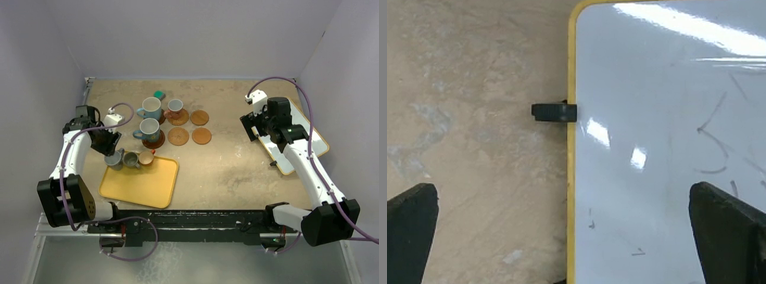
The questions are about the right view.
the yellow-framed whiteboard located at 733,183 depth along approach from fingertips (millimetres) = 81
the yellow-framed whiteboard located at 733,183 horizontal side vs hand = right
